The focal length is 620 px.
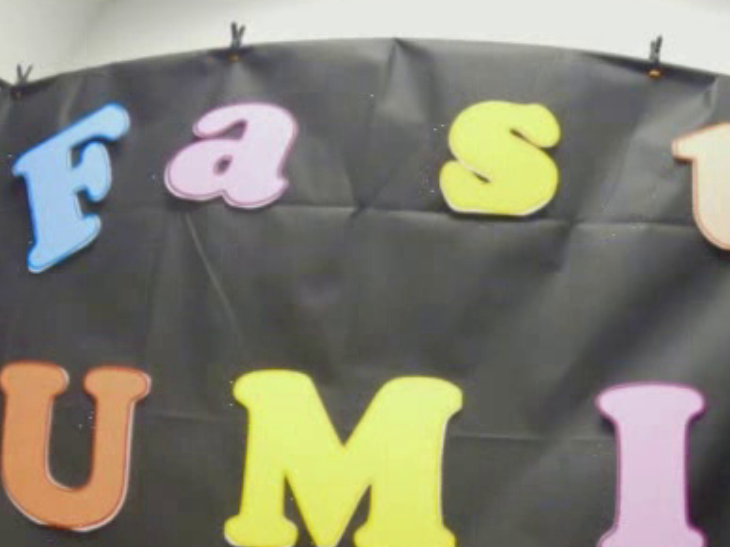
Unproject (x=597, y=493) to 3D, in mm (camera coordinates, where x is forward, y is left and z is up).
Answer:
(752, -324, -347)

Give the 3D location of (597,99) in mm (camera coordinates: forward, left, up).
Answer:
(1024, -395, 387)

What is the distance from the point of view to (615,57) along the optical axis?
1.052m

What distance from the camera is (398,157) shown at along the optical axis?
3.373 ft

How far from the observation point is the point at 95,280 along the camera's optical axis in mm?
983

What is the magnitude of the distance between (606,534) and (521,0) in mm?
1196

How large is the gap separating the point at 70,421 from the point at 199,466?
249mm

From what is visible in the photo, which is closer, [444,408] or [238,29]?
[444,408]

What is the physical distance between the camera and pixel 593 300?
865 millimetres

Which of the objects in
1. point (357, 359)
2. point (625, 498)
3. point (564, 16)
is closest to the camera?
point (625, 498)

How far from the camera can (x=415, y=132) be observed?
41.01 inches

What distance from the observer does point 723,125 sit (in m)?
0.956

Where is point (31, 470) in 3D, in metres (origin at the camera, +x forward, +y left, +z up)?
(0.847, 0.575, -0.311)

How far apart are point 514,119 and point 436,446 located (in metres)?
0.646

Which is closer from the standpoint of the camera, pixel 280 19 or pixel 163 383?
pixel 163 383

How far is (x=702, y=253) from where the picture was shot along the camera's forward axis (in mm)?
869

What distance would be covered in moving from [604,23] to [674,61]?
17.4 cm

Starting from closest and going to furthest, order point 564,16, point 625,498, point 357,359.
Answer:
point 625,498 → point 357,359 → point 564,16

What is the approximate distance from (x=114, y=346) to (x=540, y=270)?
701 mm

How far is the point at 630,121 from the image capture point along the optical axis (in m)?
1.000

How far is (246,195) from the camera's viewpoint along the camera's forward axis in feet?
3.428

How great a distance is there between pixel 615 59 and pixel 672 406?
2.504 feet

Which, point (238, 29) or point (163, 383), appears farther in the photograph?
point (238, 29)
